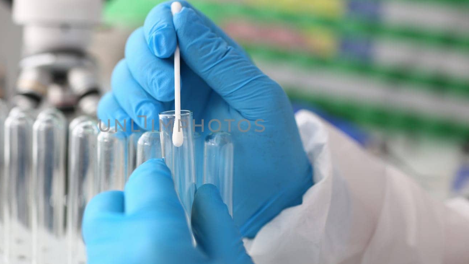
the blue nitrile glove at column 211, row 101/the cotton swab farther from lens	The blue nitrile glove
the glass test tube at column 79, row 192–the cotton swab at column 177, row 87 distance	10.4 cm
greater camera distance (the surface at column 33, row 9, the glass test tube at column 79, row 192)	The surface at column 33, row 9
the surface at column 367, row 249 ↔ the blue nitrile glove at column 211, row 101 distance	12.6 cm
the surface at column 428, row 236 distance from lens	47.7 cm
